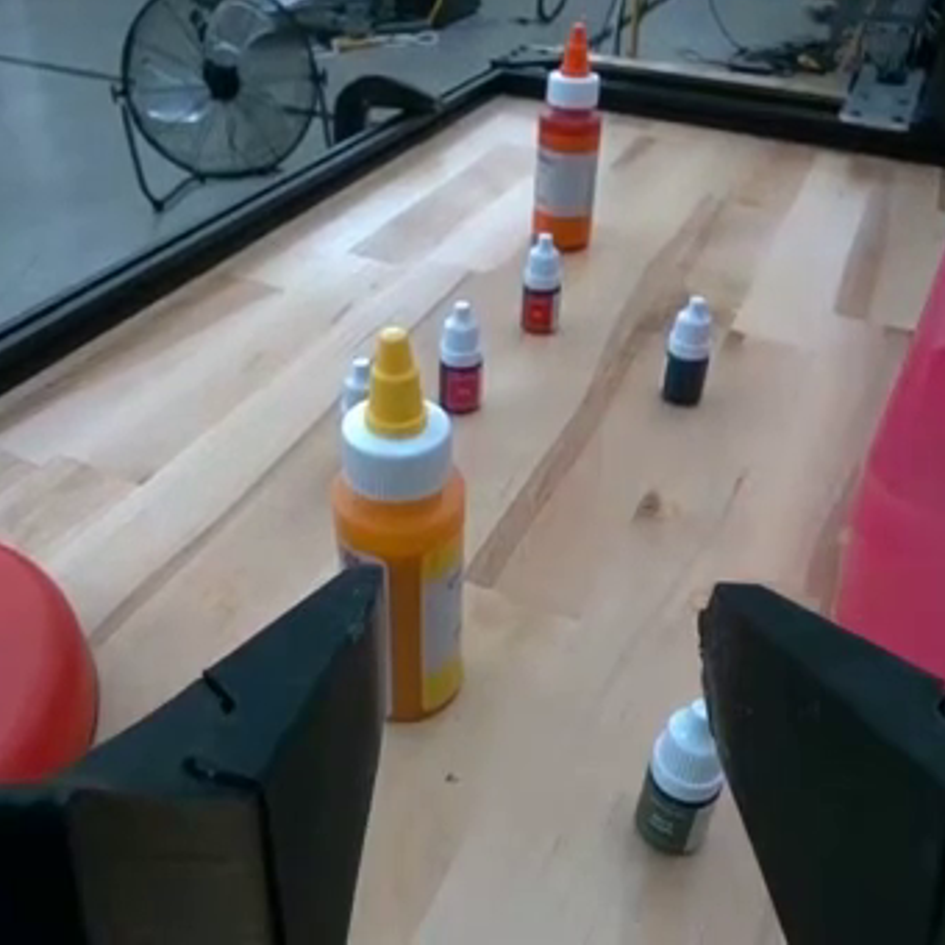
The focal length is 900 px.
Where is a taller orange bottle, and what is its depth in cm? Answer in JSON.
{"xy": [571, 87], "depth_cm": 47.9}
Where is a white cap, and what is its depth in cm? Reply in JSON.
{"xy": [682, 760], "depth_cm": 22.1}
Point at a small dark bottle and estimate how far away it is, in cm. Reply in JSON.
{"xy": [690, 337], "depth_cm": 39.1}
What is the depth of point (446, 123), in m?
0.709
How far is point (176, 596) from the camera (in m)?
0.310
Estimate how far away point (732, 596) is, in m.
0.095
